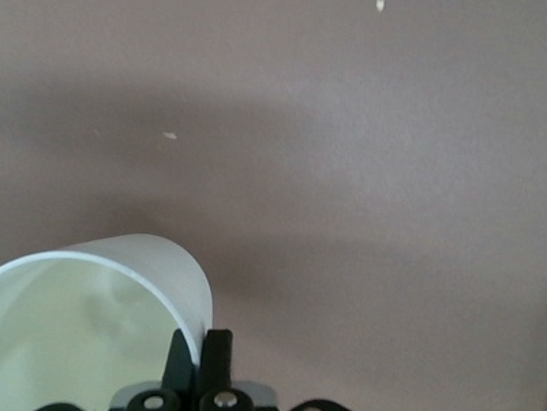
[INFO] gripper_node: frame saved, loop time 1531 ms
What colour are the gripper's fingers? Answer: black
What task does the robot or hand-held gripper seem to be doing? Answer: It seems to be gripping a cup by its rim, perhaps to move it or pour from it.
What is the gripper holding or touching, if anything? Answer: a cup
The cup at column 71, row 342 — depth? Answer: Approx. 19.6 cm.
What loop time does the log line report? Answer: 1531 ms
